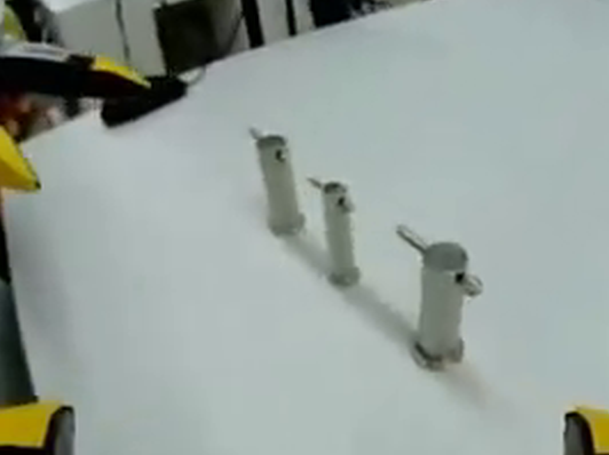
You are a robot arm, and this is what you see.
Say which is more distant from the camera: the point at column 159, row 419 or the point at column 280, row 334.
The point at column 280, row 334.

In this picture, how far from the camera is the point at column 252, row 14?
About 0.944 meters.

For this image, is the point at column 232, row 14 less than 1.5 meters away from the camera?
No.

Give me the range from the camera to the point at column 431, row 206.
About 0.324 meters.

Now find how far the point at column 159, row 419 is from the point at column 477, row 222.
About 0.225 meters.

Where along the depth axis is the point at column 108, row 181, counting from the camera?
About 0.412 meters.

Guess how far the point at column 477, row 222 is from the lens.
About 0.304 meters.

